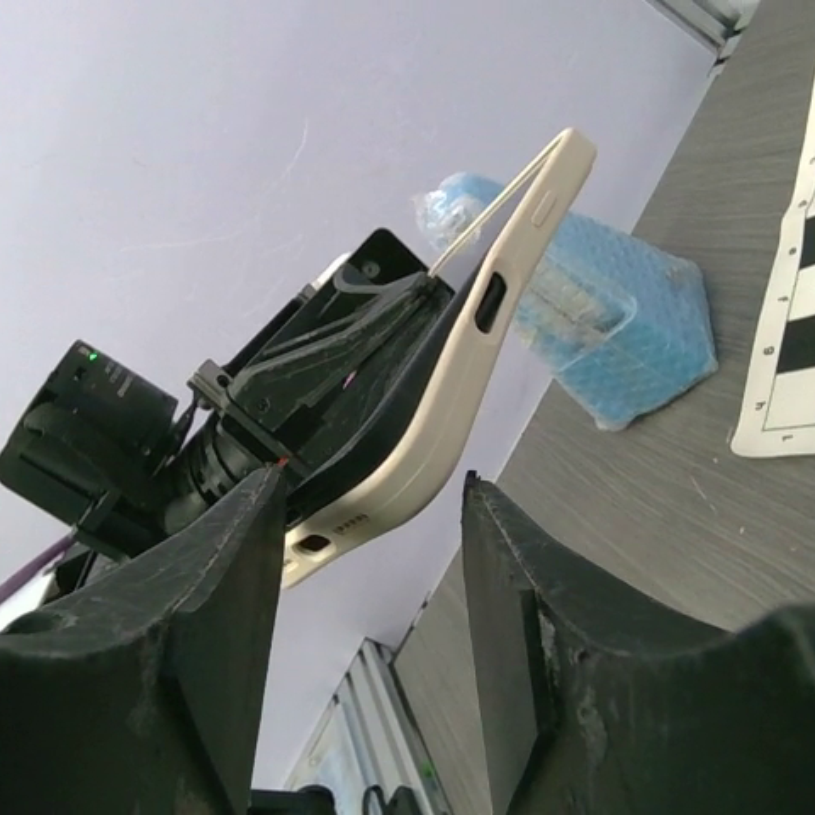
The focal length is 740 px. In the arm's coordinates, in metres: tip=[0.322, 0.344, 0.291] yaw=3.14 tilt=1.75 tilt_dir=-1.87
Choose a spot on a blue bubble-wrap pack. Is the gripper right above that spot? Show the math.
Blue bubble-wrap pack: at (613, 321)
Going straight down, the gripper lands at: (370, 492)
Error right in the picture ≈ -0.010 m, ignoring height (the point only appears right of the landing spot because of the viewpoint)
Error up in the picture ≈ 0.332 m
Picture right, in the arm's axes = (cos(yaw), sin(yaw)) = (cos(3.14), sin(3.14)) = (-1.000, 0.002)
Picture up, in the arm's axes = (-sin(yaw), cos(yaw)) = (-0.002, -1.000)
Move = error right × picture right + error up × picture up = -0.010 × (-1.000, 0.002) + 0.332 × (-0.002, -1.000) = (0.009, -0.332) m
Goal = tip + move = (0.322, 0.344) + (0.009, -0.332) = (0.331, 0.012) m
Distance to move = √(0.009² + (-0.332)²) = 0.332 m
Lined up (within 0.02 m)? 0.332 ≥ 0.02, so no
